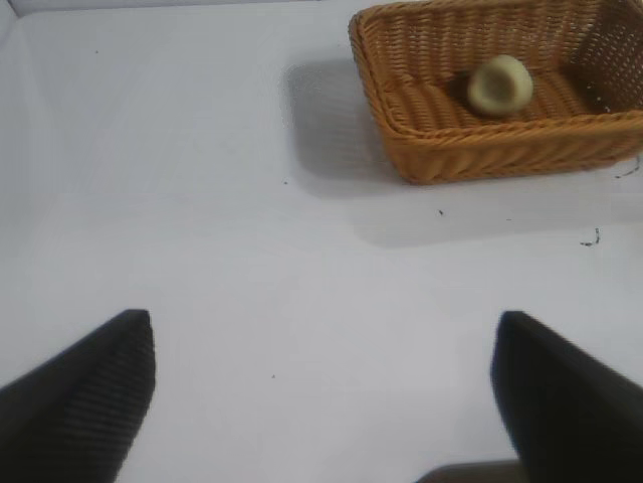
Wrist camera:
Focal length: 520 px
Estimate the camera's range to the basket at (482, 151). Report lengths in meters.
0.395 m
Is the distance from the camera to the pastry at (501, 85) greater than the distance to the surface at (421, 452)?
yes
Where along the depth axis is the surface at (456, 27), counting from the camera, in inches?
19.6 in
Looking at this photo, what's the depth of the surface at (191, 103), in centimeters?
52.1 cm
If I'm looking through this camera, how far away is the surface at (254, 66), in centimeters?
55.4 cm
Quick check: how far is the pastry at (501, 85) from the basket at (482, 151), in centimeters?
10.7 cm
